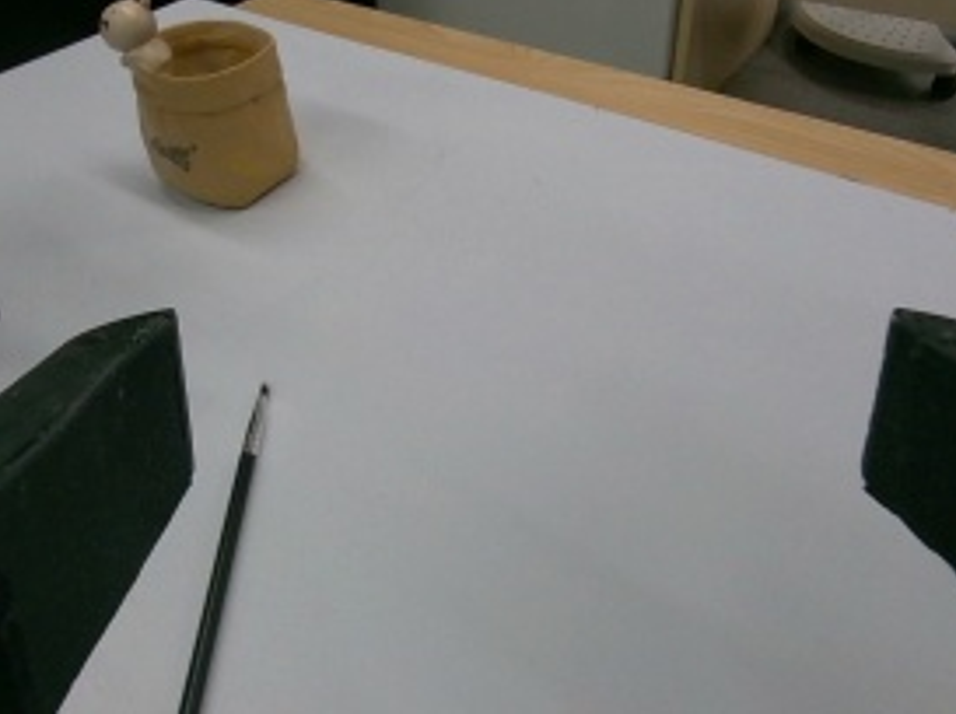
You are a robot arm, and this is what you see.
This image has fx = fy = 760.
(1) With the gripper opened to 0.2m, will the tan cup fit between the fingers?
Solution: yes
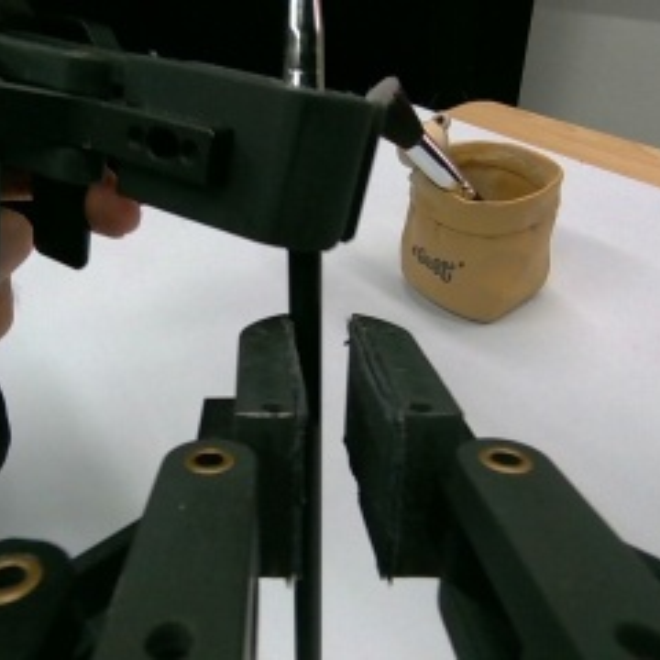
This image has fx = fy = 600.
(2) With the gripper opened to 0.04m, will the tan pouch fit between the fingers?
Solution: no
